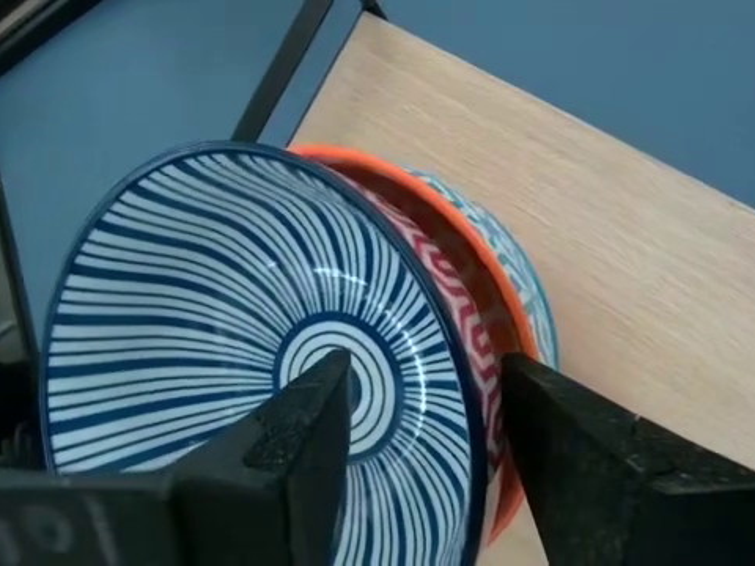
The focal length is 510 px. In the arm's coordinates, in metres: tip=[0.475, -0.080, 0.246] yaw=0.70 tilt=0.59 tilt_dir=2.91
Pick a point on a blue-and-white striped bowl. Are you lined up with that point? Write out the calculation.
Blue-and-white striped bowl: at (250, 362)
Going straight down, the gripper lands at: (437, 369)
Error right in the image ≈ -0.052 m
Error up in the image ≈ 0.001 m
Image right, in the arm's axes = (cos(yaw), sin(yaw)) = (cos(0.70), sin(0.70)) = (0.765, 0.644)
Image up, in the arm's axes = (-sin(yaw), cos(yaw)) = (-0.644, 0.765)
Move = error right · image right + error up · image up = -0.052 · (0.765, 0.644) + 0.001 · (-0.644, 0.765) = (-0.040, -0.033) m
Goal = tip + move = (0.475, -0.080) + (-0.040, -0.033) = (0.435, -0.113) m
Distance to move = √((-0.040)² + (-0.033)²) = 0.052 m
Lined up (within 0.02 m)? 0.052 ≥ 0.02, so no
